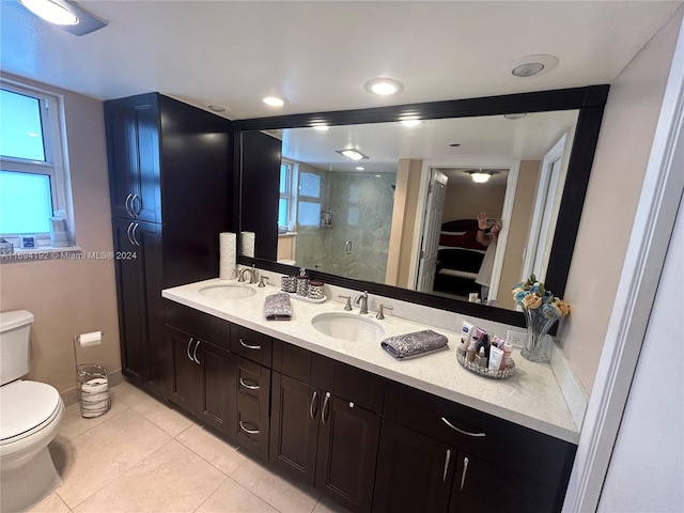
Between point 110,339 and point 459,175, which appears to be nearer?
point 459,175

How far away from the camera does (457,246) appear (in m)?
1.61

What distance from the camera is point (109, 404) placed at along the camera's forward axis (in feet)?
6.61

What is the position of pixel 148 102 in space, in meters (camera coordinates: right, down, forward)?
(-1.17, -0.93, 1.71)

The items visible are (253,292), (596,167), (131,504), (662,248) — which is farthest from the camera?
(253,292)

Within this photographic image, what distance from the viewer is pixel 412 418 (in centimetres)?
115

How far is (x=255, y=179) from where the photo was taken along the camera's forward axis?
2209 mm

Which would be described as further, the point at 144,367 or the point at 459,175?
the point at 144,367

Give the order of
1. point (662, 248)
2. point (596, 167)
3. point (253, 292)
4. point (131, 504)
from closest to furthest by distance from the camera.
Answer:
point (662, 248) → point (596, 167) → point (131, 504) → point (253, 292)

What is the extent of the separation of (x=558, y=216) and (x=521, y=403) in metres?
0.85

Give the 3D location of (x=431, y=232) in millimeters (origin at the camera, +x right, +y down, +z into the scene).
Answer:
(526, -142, 1674)

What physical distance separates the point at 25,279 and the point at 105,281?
42 centimetres

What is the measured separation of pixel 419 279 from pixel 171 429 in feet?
6.17

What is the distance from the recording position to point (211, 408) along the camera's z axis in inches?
69.9

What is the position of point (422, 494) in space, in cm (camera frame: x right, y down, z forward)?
(33, 98, 117)

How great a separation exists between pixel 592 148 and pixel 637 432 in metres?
1.07

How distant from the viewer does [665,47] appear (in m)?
0.79

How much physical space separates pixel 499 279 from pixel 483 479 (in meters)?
0.89

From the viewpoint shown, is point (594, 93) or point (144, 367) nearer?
point (594, 93)

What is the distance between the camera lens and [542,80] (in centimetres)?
118

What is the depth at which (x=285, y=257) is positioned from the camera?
2.15m

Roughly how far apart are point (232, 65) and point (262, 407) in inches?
66.9

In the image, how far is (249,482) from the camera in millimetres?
1553
